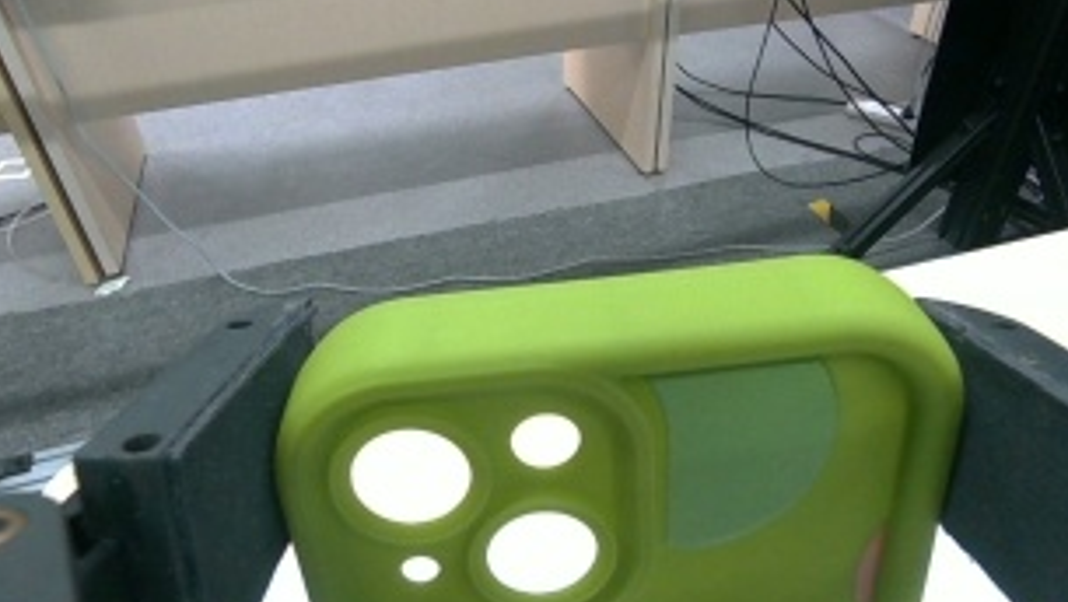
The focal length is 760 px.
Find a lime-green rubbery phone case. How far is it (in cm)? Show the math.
Location: (614, 467)
Endpoints: (278, 481), (943, 481)
Span in pixels = 943 - 278 = 665 px
True span ≈ 7.5 cm
Distance = focal length × true span / span in pixels = 760 × 7.5 / 665 = 8.6 cm
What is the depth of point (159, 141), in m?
2.041
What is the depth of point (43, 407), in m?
1.297
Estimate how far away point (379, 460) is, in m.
0.083
